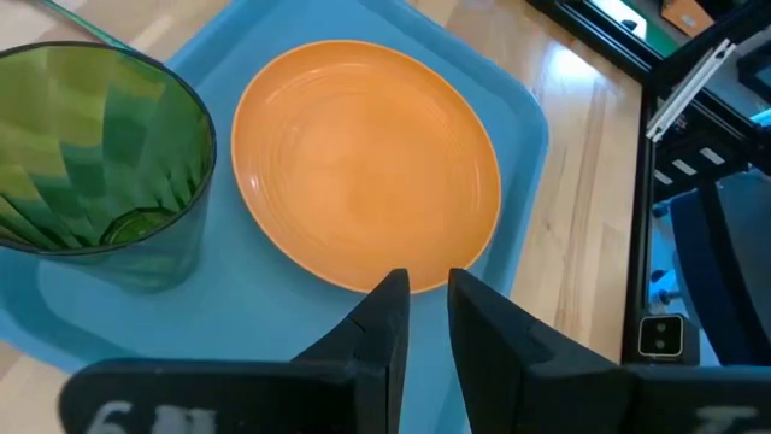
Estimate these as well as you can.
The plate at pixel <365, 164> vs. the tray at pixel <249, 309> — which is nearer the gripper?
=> tray
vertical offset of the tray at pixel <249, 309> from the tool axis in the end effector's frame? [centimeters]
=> down 10.7
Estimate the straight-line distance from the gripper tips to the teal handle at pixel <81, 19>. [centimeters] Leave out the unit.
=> 38.2
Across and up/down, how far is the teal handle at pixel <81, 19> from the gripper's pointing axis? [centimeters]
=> left 26.4, up 10.2
